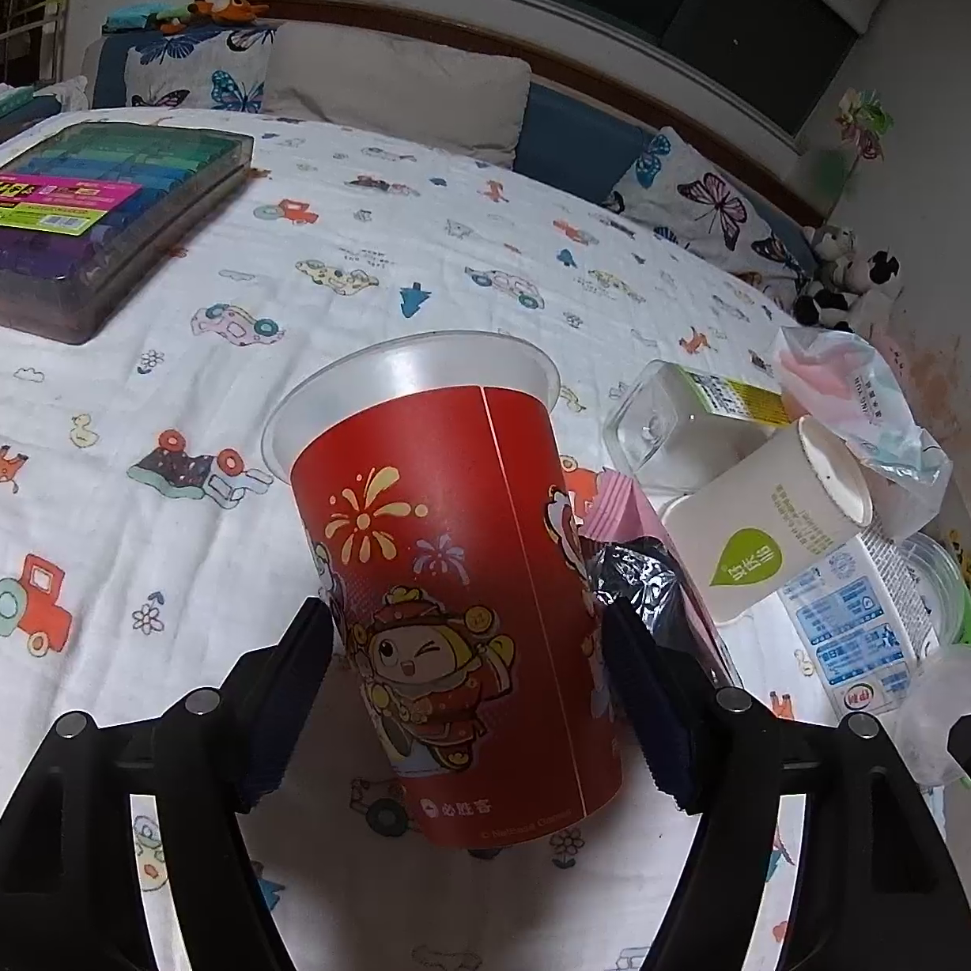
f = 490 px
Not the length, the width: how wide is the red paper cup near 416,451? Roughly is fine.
About 6 cm

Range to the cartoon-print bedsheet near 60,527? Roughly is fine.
About 13 cm

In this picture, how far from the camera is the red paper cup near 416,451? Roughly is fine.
About 9 cm

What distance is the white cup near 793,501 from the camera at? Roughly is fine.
About 15 cm

